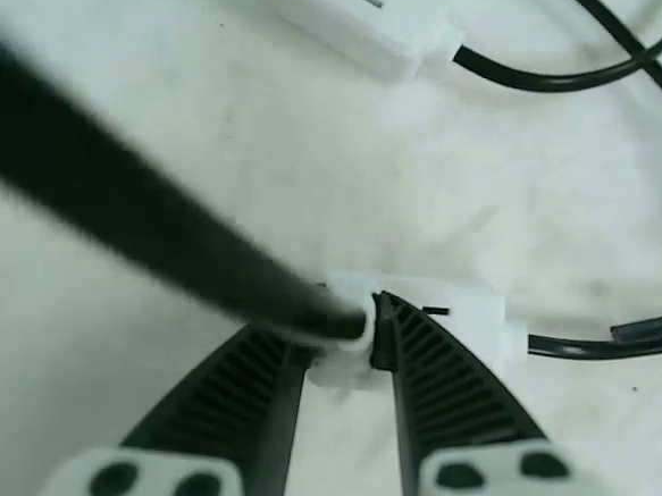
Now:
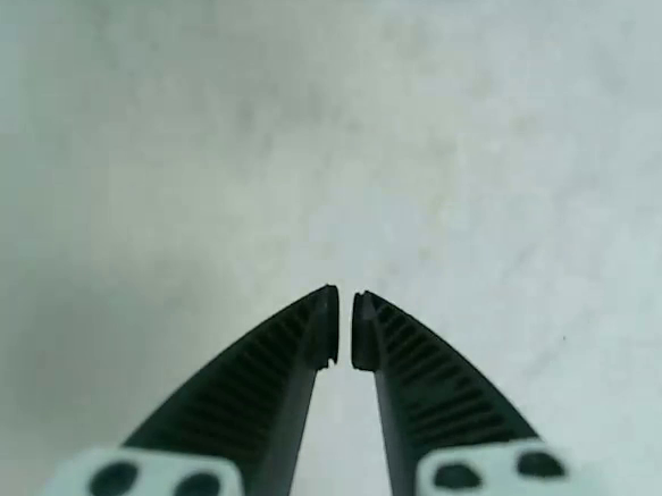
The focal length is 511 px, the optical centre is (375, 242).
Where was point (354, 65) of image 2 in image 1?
[553, 388]
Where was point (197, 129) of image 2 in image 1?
[338, 424]
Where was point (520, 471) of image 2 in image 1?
on the gripper
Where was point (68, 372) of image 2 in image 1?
out of view
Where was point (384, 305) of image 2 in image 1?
on the gripper
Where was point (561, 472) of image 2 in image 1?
on the gripper
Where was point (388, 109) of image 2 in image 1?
[585, 452]
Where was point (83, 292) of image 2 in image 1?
out of view
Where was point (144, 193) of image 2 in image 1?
hidden
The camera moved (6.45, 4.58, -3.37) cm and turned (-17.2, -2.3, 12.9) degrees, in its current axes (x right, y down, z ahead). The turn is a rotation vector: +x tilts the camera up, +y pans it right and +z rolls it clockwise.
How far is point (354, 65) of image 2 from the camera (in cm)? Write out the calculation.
Match in image 1: (553, 388)
Lens distortion: small
With the camera's turn undone = (553, 388) rotated by (17.2, 2.3, -12.9) degrees = (582, 188)
Shift in x = 582 − 354 = 228 px
Pixels from centre = 582 − 375 = 207 px
Depth = (focal length × move right − pixels from centre × move ahead) ÷ shift = (511 × 6.45 − 207 × (-3.37)) ÷ 228 = (3295.95 − (-697.59)) ÷ 228 = 3993.54 ÷ 228 = 17.5 cm
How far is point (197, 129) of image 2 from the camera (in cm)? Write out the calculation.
Match in image 1: (338, 424)
Lens distortion: small
With the camera's turn undone = (338, 424) rotated by (17.2, 2.3, -12.9) degrees = (383, 266)
Shift in x = 383 − 197 = 186 px
Pixels from centre = 383 − 375 = 8 px
Depth = (focal length × move right − pixels from centre × move ahead) ÷ shift = (511 × 6.45 − 8 × (-3.37)) ÷ 186 = (3295.95 − (-26.96)) ÷ 186 = 3322.91 ÷ 186 = 17.9 cm
